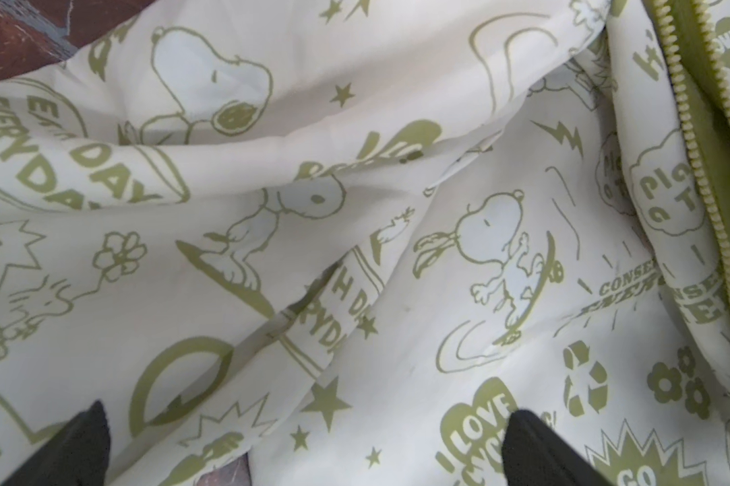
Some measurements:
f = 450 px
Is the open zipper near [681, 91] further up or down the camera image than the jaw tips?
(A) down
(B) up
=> B
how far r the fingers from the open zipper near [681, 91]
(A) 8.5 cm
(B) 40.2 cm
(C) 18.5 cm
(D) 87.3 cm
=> C
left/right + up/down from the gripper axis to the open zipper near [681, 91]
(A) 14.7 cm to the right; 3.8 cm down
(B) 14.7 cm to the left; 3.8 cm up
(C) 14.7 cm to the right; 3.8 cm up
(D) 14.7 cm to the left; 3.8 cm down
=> C
